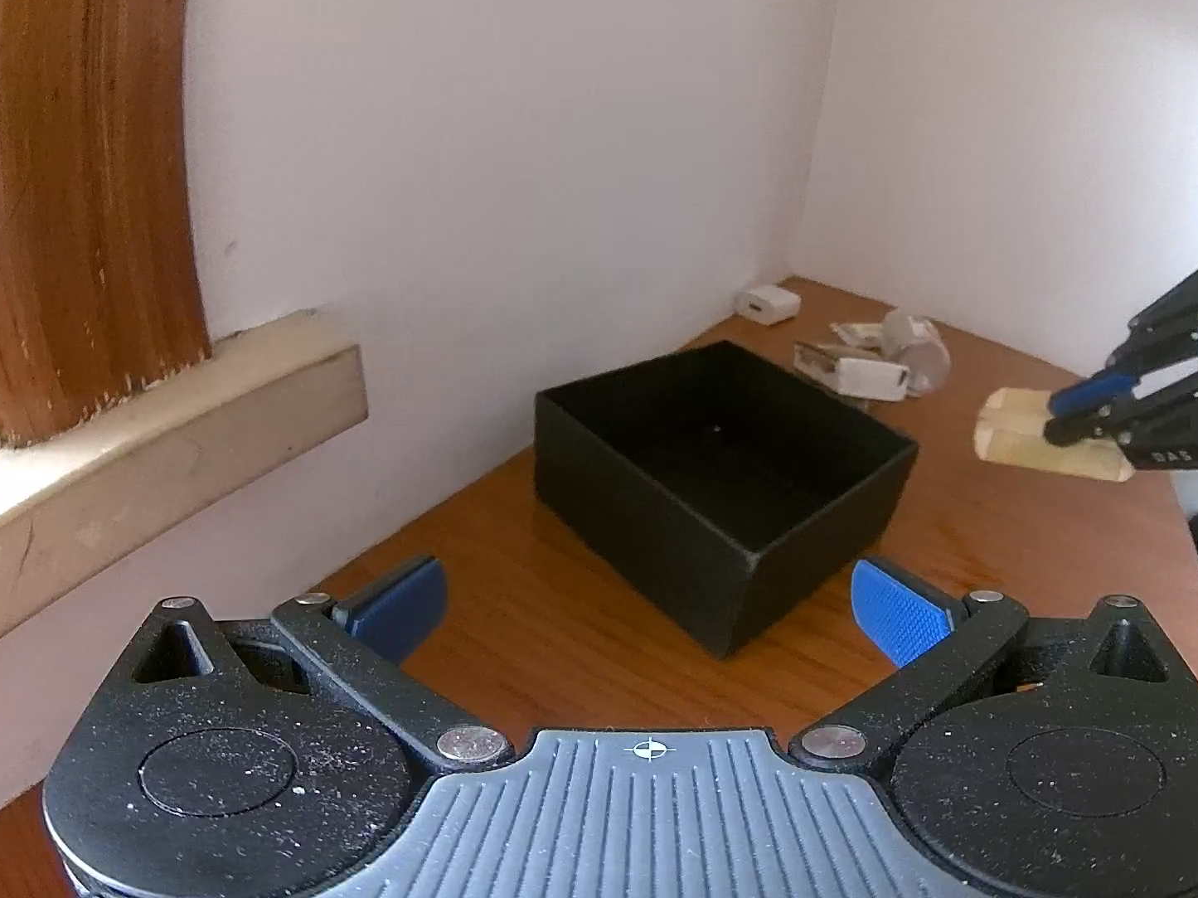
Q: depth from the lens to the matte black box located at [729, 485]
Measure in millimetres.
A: 344 mm
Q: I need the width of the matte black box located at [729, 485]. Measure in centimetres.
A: 14.8 cm
